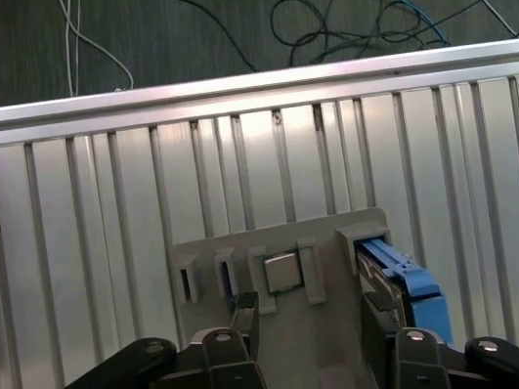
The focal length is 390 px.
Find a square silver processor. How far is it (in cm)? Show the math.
Pixel: (283, 276)
Endpoints: (279, 254), (286, 290)
Apparent size = √((286 - 279)² + (290 - 254)²) = 37 px
Physical size ≈ 3.3 cm
Depth = focal length × physical size / apparent size = 390 × 3.3 / 37 = 34.8 cm
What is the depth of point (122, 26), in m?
1.212
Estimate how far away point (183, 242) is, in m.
0.371
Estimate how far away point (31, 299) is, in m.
0.366
